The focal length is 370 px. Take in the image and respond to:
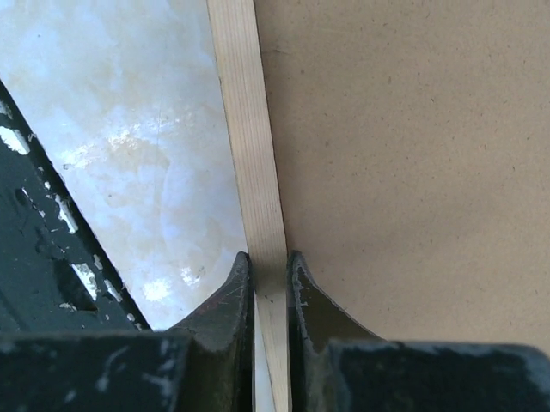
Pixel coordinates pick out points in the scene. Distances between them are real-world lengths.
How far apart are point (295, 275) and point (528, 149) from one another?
0.118 metres

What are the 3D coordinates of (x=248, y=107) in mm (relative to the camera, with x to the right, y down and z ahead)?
(-9, -33, 126)

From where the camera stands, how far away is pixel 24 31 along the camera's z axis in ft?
0.432

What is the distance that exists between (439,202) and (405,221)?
17 mm

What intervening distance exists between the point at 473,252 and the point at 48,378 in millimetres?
172

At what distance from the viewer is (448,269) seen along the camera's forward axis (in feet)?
0.544

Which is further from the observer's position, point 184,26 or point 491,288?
point 491,288

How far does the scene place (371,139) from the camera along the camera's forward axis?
145mm

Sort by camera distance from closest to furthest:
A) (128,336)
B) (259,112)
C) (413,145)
(128,336) < (259,112) < (413,145)

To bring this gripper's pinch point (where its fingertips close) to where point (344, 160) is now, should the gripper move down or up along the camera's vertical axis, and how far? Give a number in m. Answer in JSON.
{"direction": "up", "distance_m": 0.040}

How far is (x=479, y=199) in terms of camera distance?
158mm

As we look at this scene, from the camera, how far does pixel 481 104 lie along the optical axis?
14.6cm

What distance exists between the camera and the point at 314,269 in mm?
158

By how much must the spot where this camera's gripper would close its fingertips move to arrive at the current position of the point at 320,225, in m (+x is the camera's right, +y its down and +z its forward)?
(0.019, -0.014, 0.004)

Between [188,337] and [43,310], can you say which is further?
[43,310]

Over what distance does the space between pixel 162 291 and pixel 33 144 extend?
7.6cm

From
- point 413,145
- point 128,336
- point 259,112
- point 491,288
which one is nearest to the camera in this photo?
point 128,336

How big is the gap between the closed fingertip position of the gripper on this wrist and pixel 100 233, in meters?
0.071

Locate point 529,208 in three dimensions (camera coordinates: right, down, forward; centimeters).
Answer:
(11.4, 0.1, 16.2)

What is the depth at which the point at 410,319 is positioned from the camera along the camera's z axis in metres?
0.171

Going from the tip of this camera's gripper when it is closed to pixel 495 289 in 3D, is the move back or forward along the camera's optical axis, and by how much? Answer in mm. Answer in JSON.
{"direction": "forward", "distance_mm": 23}

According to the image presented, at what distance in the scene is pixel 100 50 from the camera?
0.445 ft

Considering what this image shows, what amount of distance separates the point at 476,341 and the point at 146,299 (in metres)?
0.157

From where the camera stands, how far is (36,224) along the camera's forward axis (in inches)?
5.81

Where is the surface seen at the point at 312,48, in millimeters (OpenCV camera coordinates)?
(14, -57, 134)

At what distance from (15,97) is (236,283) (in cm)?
10.8

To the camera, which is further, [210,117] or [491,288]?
[491,288]
